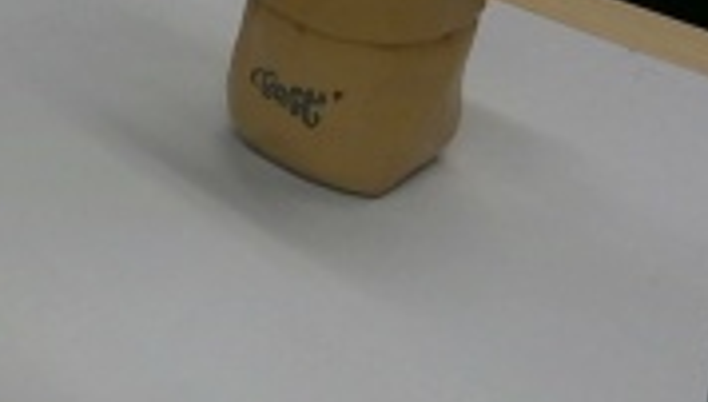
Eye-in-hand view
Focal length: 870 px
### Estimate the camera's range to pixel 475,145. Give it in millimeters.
346 mm.

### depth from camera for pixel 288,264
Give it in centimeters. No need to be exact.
28 cm.

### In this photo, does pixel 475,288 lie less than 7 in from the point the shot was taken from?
No.

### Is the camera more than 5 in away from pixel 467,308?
Yes.

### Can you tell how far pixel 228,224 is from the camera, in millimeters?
289 mm.

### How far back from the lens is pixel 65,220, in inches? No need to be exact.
11 in.

